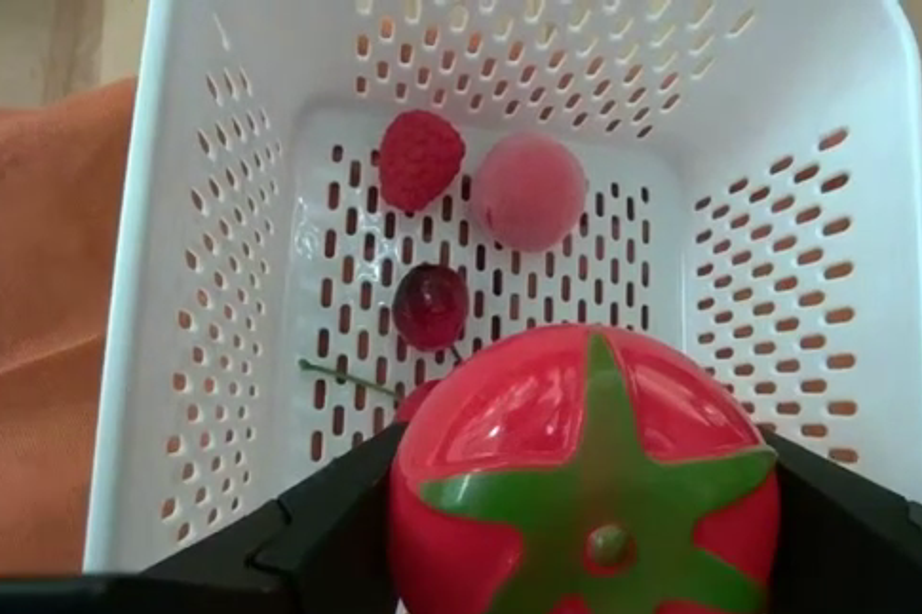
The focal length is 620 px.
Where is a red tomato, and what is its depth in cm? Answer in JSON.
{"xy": [578, 504], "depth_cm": 7.4}
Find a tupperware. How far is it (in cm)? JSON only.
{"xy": [217, 286], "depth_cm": 12.4}
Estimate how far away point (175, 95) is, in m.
0.097
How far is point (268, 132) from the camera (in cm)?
15.3
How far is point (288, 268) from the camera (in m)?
0.173
